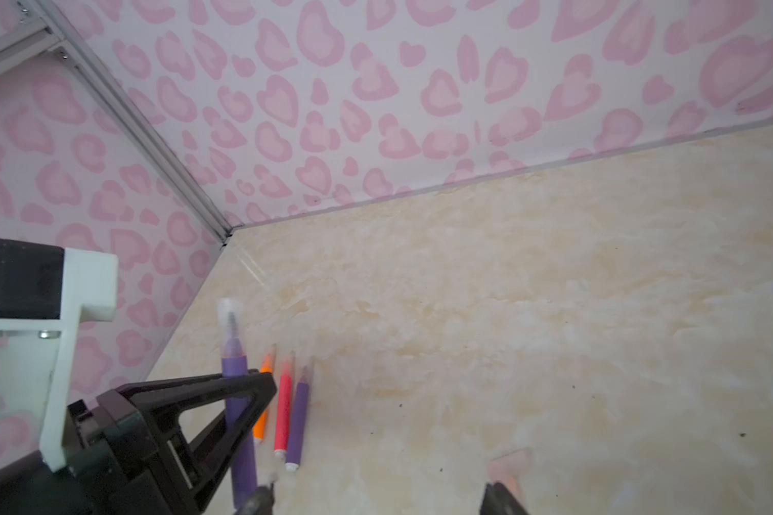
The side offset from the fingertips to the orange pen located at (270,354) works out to 14.7 cm to the left.
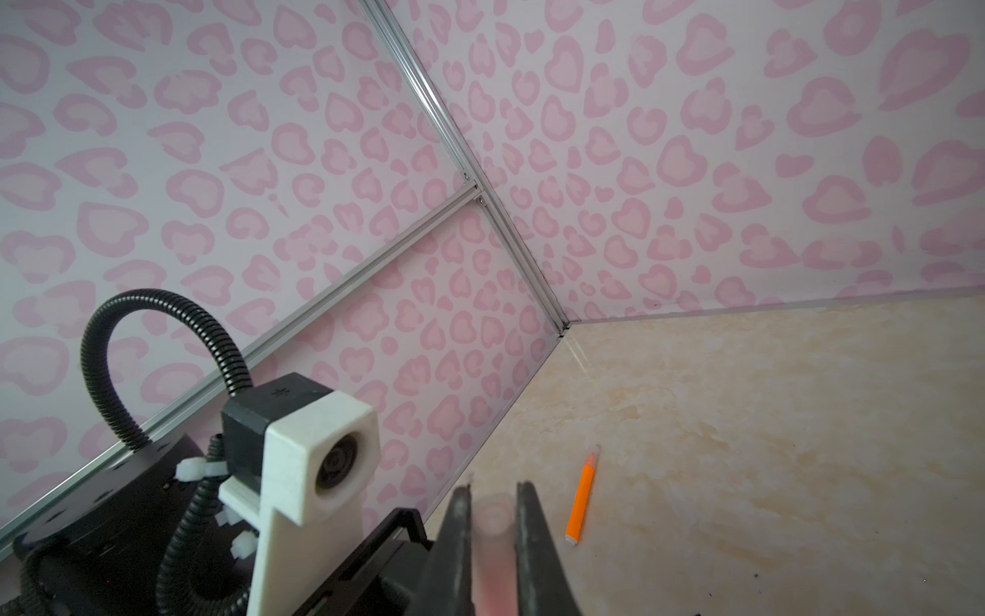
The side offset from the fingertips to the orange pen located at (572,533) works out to 10.5 cm to the right.
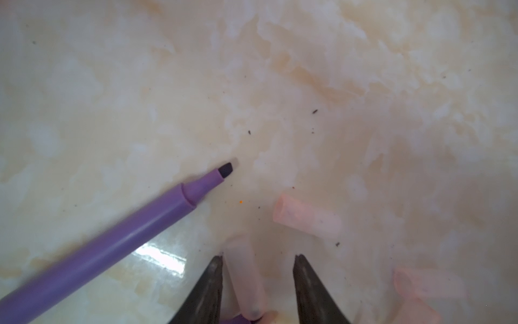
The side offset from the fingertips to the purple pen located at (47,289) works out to 9.4 cm to the left.
